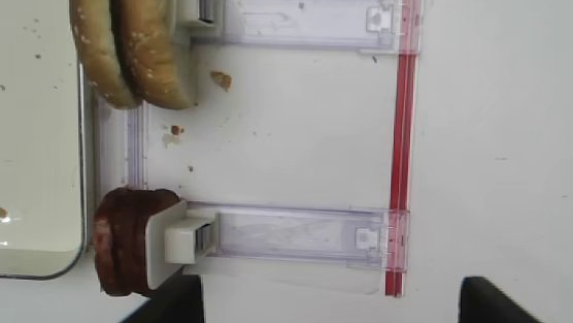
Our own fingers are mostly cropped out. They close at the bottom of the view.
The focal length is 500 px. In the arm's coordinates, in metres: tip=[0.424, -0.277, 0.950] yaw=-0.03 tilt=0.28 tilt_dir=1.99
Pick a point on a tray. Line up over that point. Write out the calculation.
Tray: at (41, 203)
Where the gripper would land: (369, 192)
Error right in the image ≈ -0.206 m
Error up in the image ≈ -0.010 m
Image right, in the arm's axes = (cos(yaw), sin(yaw)) = (cos(-0.03), sin(-0.03)) = (1.000, -0.030)
Image up, in the arm's axes = (-sin(yaw), cos(yaw)) = (0.030, 1.000)
Move = error right * image right + error up * image up = -0.206 * (1.000, -0.030) + (-0.010) * (0.030, 1.000) = (-0.206, -0.004) m
New position = tip + move = (0.424, -0.277) + (-0.206, -0.004) = (0.218, -0.281) m
Distance to move = sqrt((-0.206)^2 + (-0.004)^2) = 0.206 m
Lined up before the move (within 0.02 m)? 0.206 >= 0.02, so no
